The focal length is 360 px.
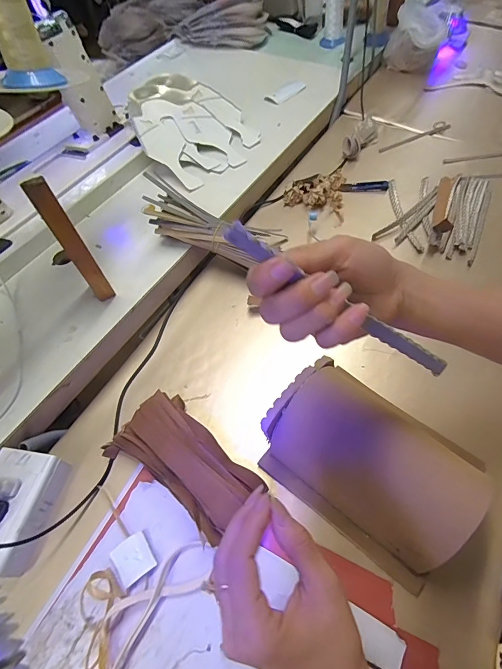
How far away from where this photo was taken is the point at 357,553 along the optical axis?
35.9 centimetres

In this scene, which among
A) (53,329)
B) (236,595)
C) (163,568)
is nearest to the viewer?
(236,595)

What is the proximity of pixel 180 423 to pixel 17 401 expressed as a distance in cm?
21.7

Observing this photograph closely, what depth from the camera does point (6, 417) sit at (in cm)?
46.0

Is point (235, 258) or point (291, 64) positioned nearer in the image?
point (235, 258)

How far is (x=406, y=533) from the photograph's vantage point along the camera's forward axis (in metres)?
0.304

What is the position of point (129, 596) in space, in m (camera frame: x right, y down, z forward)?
(-0.119, 0.264, 0.357)

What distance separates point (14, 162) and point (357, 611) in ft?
3.110

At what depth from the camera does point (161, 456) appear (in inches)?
15.58

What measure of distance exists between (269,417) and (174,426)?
4.81 inches

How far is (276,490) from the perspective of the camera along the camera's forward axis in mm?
403

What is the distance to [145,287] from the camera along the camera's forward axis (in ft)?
1.832

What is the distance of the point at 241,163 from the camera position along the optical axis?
70.9cm

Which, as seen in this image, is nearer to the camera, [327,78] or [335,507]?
[335,507]

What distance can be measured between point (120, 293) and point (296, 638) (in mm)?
486

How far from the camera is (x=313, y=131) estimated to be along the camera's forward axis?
74.2 centimetres

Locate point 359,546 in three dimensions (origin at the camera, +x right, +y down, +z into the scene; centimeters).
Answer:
(11.7, 22.6, 35.7)

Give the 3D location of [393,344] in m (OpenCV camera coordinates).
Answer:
(0.105, 0.008, 0.250)

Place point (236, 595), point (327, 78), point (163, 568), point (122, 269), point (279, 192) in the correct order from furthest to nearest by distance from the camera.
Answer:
1. point (327, 78)
2. point (279, 192)
3. point (122, 269)
4. point (163, 568)
5. point (236, 595)

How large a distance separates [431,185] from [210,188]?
0.415 metres

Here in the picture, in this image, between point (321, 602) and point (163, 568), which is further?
point (163, 568)

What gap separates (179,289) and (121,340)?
11.6 centimetres

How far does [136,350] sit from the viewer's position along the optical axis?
551 mm
